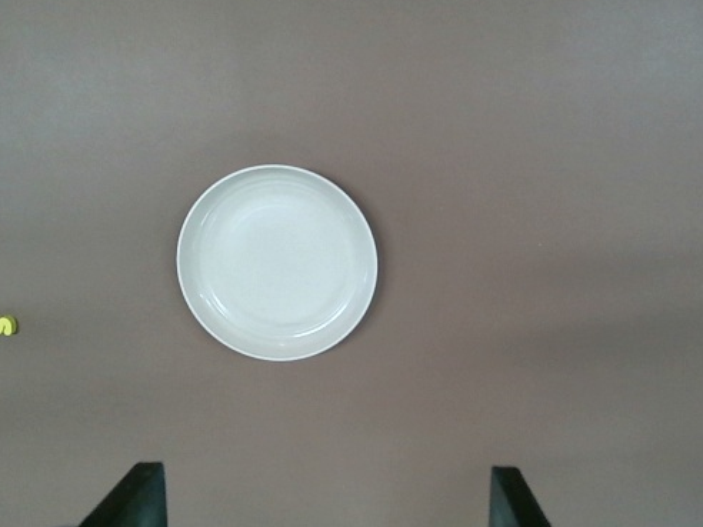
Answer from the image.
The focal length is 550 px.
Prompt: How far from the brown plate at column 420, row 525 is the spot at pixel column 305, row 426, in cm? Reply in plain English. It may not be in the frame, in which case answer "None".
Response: None

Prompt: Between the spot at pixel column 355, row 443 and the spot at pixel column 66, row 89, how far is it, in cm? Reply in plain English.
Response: Around 46.9 cm, point to point.

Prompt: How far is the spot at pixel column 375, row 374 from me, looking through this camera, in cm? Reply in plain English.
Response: Roughly 59.4 cm from the viewpoint.

